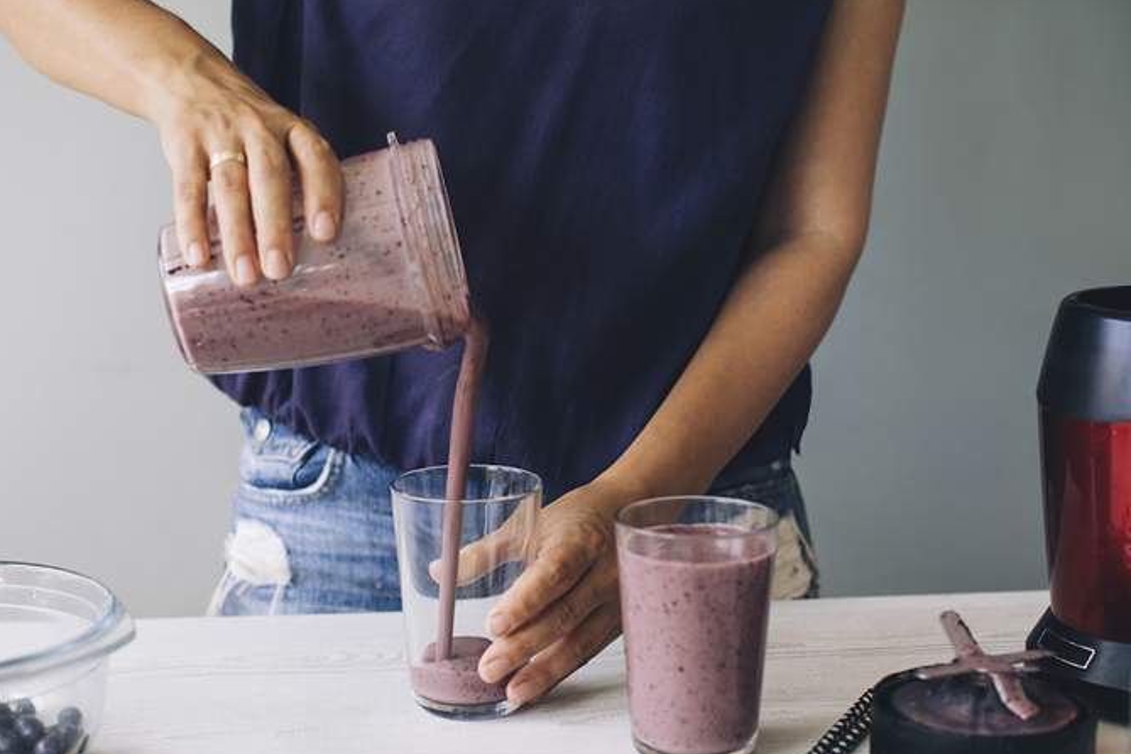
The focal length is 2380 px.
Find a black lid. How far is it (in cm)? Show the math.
Pixel: (979, 739)
Opposite edges: (873, 726), (1094, 753)
Apparent span = √((1094 - 873)² + (753 - 726)²) = 223 px
Physical span ≈ 10.8 cm
Depth = focal length · physical span / apparent span = 2380 · 10.8 / 223 = 115.3 cm
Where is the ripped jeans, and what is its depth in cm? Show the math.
Pixel: (350, 526)
Opposite edges: (229, 536), (807, 526)
Apparent span = √((807 - 229)² + (536 - 526)²) = 578 px
Physical span ≈ 37.0 cm
Depth = focal length · physical span / apparent span = 2380 · 37.0 / 578 = 152.4 cm
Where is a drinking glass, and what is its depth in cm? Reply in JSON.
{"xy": [693, 626], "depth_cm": 116.2}
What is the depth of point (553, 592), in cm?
123.7
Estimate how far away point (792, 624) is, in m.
1.400
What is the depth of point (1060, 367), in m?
1.230
